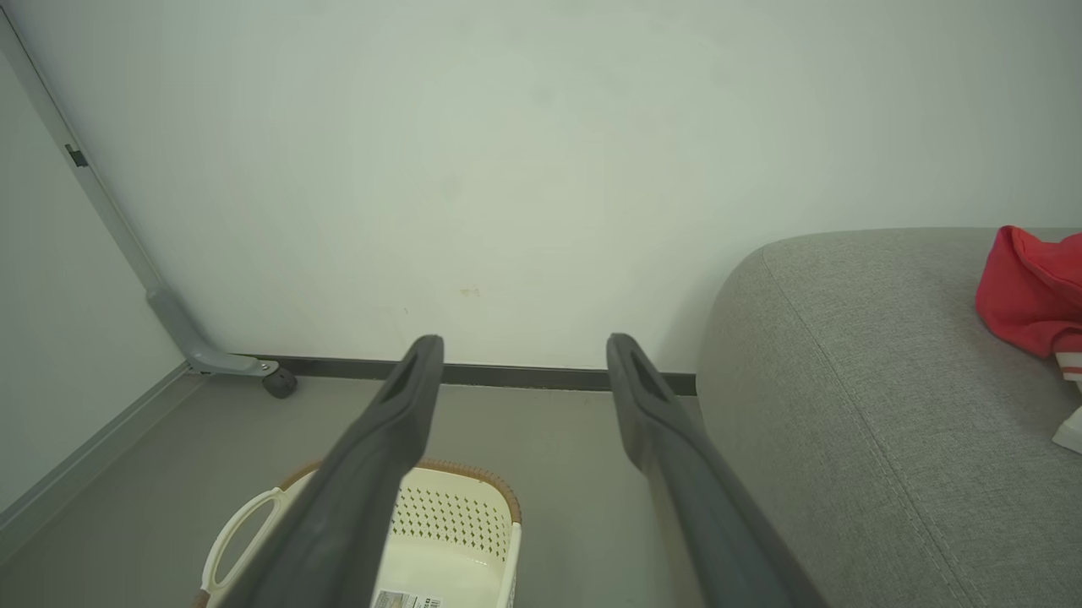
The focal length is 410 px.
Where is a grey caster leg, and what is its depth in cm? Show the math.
Pixel: (212, 361)
Edges: (155, 312), (284, 397)
Size in the image = sqrt((284 - 155)^2 + (397 - 312)^2) = 154 px
Real size: about 28.9 cm
Depth = focal length * real size / size in the image = 410 * 28.9 / 154 = 76.9 cm
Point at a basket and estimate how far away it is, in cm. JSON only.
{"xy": [449, 562], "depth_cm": 52.2}
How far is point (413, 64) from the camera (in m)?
0.50
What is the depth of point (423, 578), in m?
0.51
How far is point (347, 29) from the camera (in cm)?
48.6
